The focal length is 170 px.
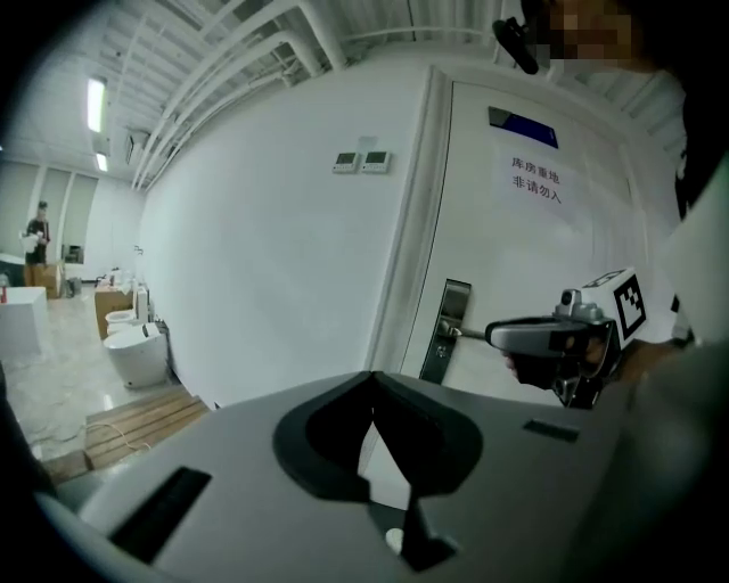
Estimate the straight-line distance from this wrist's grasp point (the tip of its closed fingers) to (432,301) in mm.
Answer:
400

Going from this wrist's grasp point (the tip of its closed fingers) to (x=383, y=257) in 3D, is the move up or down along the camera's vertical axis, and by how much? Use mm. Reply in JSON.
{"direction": "up", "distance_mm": 147}

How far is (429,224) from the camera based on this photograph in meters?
0.460

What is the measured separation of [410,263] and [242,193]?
89.7 cm

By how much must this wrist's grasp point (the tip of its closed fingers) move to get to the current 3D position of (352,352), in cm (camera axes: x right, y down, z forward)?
(-5.5, 14.6, 41.8)

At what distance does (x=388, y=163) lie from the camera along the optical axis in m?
0.484

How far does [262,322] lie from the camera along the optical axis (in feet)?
2.125

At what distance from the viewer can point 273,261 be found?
62.3cm

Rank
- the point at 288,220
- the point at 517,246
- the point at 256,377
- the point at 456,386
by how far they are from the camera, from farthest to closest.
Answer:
the point at 256,377, the point at 288,220, the point at 456,386, the point at 517,246

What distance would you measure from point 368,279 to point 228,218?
843 millimetres

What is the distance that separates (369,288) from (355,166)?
41.9cm

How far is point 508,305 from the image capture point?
0.405 metres

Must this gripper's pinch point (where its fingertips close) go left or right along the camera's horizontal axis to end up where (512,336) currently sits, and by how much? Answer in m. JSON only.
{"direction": "right", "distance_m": 0.140}

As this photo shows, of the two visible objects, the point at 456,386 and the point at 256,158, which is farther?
the point at 256,158

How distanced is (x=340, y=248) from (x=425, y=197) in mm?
303

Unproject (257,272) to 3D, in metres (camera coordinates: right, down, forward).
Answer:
(-0.459, -0.072, 0.650)

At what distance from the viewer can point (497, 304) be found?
1.363ft

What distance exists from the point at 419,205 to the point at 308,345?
1.915 feet

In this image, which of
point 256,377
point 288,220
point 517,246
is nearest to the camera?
point 517,246

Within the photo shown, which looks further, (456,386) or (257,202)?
(257,202)

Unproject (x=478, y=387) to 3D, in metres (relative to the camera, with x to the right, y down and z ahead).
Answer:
(0.338, 0.298, 0.427)

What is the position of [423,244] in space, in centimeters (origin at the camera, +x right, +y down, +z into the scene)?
(15.8, -13.0, 46.6)

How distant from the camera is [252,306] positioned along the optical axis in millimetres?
665

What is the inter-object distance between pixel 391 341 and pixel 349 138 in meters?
0.737

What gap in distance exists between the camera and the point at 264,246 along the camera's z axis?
25.12 inches

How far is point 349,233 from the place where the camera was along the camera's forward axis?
531mm

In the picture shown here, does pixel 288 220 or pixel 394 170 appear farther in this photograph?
pixel 288 220
